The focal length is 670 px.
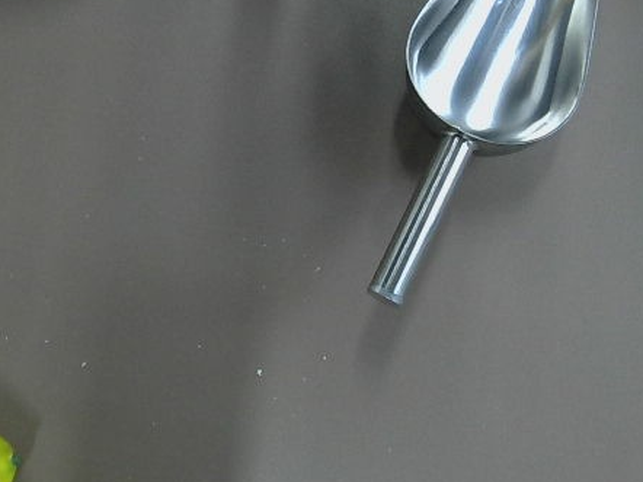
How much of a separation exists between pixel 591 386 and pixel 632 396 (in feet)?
0.076

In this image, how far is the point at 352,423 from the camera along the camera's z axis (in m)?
0.374

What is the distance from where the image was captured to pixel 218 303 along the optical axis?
0.379 metres

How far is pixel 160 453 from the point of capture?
37.1cm

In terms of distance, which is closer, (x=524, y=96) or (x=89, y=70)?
(x=524, y=96)

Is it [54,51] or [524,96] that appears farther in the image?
[54,51]

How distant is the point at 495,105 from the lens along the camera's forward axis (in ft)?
1.208

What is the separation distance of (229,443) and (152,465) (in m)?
0.043

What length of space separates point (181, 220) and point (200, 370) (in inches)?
3.34

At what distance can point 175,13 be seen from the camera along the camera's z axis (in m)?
0.396

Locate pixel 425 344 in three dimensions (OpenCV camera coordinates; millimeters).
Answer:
(58, 58, 378)

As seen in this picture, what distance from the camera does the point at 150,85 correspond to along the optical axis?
0.391 metres

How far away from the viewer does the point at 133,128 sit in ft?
1.275

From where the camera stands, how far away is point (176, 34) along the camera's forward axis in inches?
15.54

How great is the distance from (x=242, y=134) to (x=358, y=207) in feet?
0.261

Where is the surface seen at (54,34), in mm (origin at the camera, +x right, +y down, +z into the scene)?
(-157, -122, 394)

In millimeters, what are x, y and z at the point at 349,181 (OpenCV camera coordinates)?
(16, -34, 387)

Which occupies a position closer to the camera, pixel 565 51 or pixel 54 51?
pixel 565 51

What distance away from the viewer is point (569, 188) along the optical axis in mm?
387

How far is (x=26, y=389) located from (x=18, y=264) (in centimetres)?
6.9

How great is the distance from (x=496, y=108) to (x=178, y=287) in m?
0.203
